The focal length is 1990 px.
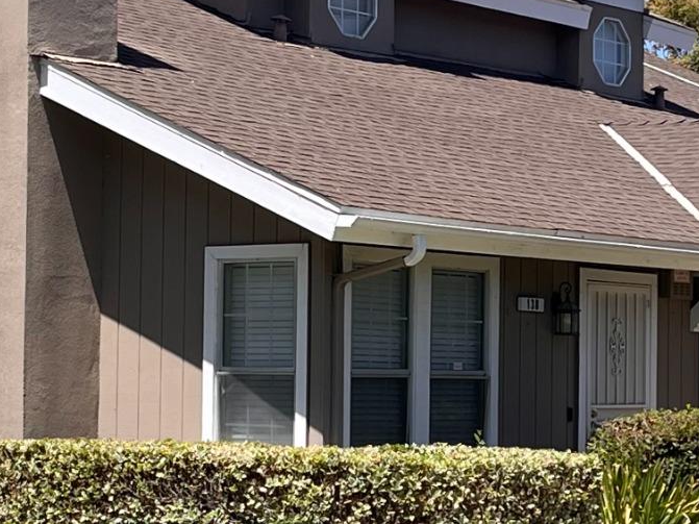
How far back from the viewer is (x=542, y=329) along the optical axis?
624 inches

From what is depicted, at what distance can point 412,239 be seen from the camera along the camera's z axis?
1366 centimetres

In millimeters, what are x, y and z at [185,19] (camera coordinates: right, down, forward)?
(-1500, -2225, 18166)

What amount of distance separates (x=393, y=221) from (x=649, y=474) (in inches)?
104

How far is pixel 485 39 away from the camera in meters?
21.8

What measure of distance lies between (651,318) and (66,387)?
5188 mm

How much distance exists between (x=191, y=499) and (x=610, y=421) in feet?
13.6

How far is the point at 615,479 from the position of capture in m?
14.0

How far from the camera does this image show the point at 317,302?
13936 millimetres

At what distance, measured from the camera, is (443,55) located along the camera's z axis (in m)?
21.2

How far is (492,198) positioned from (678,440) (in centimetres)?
232

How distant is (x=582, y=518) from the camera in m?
13.0

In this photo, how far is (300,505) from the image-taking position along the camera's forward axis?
12.5 meters

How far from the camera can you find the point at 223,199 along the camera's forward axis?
568 inches

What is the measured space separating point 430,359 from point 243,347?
143 cm

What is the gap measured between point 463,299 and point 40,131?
342 cm

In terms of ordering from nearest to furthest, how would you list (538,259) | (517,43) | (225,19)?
(538,259), (225,19), (517,43)

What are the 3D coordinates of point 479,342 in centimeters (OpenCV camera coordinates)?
(100, 62, 1527)

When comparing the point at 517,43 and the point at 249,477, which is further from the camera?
the point at 517,43

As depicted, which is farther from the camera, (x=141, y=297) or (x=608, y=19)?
(x=608, y=19)

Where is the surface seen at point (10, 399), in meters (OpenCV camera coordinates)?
(-2.45, 0.99, 14.50)

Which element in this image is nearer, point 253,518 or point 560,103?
point 253,518

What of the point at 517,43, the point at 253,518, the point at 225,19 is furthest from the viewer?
the point at 517,43
